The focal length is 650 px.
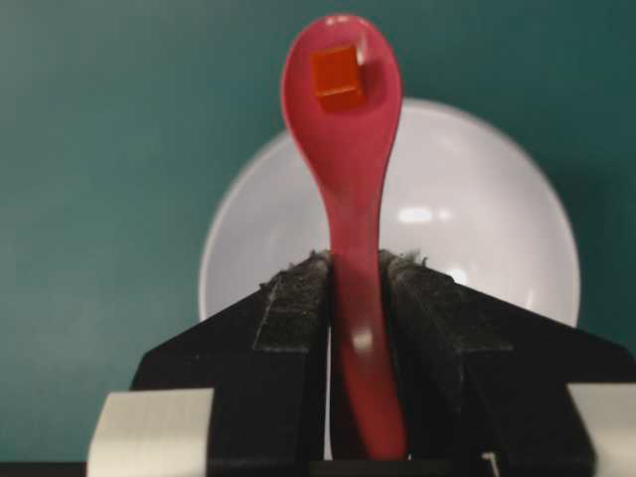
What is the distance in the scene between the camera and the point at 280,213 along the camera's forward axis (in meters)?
0.298

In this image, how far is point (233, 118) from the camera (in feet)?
1.204

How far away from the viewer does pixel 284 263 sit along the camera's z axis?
11.91 inches

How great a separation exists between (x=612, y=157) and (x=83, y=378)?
0.966 ft

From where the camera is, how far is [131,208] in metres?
0.368

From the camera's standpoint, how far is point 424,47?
0.350m

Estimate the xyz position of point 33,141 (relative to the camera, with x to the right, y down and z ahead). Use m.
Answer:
(-0.172, -0.065, 0.395)

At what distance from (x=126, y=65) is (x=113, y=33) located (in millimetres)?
26

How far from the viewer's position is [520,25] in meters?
0.340

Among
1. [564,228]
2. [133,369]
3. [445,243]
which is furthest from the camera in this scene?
[133,369]

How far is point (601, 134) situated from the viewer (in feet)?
1.038

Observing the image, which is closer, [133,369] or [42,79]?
[133,369]

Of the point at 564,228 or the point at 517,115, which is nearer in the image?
the point at 564,228

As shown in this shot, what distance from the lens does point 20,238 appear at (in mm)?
380

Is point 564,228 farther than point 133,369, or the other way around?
point 133,369

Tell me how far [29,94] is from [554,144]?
0.313 metres

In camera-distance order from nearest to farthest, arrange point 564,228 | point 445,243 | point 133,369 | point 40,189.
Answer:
point 564,228
point 445,243
point 133,369
point 40,189

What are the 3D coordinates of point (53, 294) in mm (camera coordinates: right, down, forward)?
(-148, 27, 366)

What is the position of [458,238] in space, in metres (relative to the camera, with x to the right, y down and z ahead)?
(0.066, -0.004, 0.294)

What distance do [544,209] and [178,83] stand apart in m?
0.227

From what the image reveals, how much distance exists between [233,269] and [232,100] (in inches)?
4.92

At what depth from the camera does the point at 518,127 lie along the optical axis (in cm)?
32.7

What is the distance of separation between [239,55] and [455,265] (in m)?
0.180
